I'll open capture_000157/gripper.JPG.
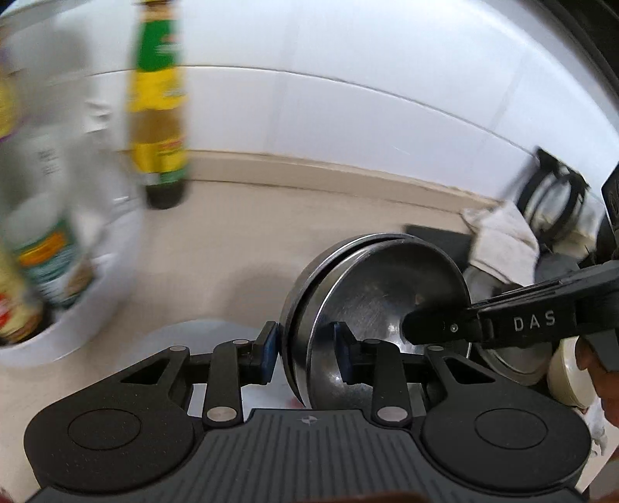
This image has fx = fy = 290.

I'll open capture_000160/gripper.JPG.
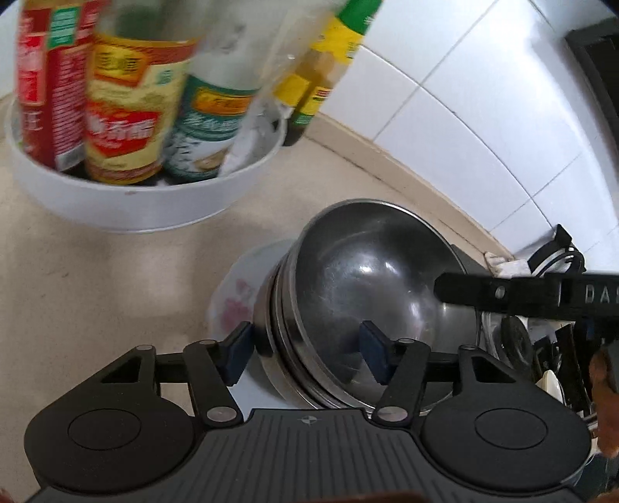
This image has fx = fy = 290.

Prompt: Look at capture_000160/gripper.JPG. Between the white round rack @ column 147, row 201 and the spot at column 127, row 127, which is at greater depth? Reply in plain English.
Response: Of the white round rack @ column 147, row 201 and the spot at column 127, row 127, the one sitting further away is the white round rack @ column 147, row 201.

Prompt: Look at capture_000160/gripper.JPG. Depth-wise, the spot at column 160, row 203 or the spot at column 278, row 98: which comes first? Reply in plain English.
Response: Of the spot at column 160, row 203 and the spot at column 278, row 98, the lower depth value goes to the spot at column 160, row 203.

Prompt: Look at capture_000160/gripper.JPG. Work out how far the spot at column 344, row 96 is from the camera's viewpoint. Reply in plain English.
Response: From the lens, the spot at column 344, row 96 is about 37.4 cm away.

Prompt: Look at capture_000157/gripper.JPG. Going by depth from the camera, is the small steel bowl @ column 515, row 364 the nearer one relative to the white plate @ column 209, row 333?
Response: No

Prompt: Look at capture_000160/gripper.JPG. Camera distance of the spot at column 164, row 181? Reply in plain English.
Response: The camera sees the spot at column 164, row 181 at a depth of 20.3 cm.

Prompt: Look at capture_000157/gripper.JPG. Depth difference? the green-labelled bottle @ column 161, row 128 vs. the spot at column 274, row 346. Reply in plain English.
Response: The green-labelled bottle @ column 161, row 128 is more remote from the camera than the spot at column 274, row 346 by 13.3 cm.

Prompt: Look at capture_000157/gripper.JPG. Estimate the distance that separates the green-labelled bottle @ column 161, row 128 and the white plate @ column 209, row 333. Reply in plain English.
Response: The actual distance between the green-labelled bottle @ column 161, row 128 and the white plate @ column 209, row 333 is close to 21.5 cm.

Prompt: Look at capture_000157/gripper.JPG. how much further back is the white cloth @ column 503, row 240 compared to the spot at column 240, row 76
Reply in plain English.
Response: The camera's distance to the white cloth @ column 503, row 240 is greater than its distance to the spot at column 240, row 76 by 11.9 cm.

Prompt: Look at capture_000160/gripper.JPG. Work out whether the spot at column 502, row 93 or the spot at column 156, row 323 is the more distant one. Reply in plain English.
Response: Of the pair the spot at column 502, row 93 and the spot at column 156, row 323, the one farther out is the spot at column 502, row 93.

